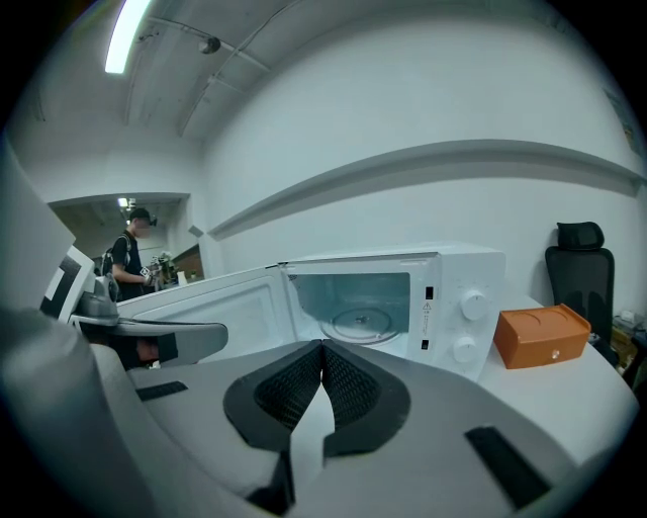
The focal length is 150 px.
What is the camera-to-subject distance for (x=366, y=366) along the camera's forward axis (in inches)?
2.81

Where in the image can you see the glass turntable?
(359, 322)

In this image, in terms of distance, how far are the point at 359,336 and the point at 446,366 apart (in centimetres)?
21.1

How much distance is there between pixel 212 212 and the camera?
1.754 metres

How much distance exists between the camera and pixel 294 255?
1.312 metres

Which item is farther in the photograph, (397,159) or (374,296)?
(397,159)

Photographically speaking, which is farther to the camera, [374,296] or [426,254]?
[374,296]

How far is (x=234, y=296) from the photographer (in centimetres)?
28.4

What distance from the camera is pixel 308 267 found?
341mm

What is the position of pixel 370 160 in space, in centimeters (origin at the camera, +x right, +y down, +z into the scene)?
(26.6, -58.6, 76.4)

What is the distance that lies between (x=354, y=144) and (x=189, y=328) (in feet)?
3.426

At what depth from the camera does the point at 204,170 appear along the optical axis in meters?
1.787

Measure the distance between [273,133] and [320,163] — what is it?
634mm

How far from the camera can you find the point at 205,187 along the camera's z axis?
1799mm

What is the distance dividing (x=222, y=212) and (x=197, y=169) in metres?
1.160

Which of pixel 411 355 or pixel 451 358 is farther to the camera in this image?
pixel 411 355

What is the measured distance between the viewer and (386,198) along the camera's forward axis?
0.872 metres

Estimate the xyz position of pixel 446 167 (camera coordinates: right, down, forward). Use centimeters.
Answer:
(70.5, -54.9, 65.8)
